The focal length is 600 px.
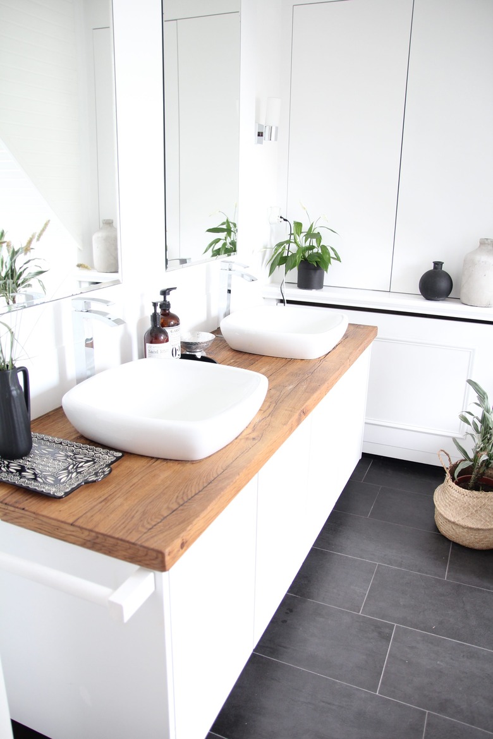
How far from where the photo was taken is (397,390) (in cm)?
288

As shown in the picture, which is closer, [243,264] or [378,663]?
[378,663]

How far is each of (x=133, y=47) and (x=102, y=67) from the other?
181 millimetres

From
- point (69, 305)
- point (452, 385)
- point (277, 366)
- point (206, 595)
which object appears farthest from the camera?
point (452, 385)

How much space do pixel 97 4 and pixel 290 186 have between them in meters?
1.63

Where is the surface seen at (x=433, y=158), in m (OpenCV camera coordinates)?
(0.84, -0.95, 2.71)

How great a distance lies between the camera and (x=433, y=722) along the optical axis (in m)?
1.57

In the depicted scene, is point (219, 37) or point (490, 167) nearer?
point (219, 37)

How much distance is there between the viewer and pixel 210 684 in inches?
52.3

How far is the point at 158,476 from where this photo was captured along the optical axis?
123 cm

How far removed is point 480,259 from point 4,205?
201cm

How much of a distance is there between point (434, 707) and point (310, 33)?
273 cm

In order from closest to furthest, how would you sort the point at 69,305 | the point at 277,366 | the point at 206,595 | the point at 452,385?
the point at 206,595, the point at 69,305, the point at 277,366, the point at 452,385

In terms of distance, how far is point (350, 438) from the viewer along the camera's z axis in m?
2.52

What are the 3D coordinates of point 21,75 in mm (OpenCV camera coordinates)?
(-479, -628, 1280)

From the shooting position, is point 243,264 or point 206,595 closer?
point 206,595

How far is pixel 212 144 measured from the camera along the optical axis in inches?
86.3

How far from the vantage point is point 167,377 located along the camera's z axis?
163cm

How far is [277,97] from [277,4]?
1.27 feet

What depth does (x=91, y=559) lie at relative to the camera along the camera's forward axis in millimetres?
1105

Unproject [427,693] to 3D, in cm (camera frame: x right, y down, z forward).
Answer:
(50, 90, 166)

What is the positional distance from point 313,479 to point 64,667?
97cm

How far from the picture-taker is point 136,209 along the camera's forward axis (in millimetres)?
1768
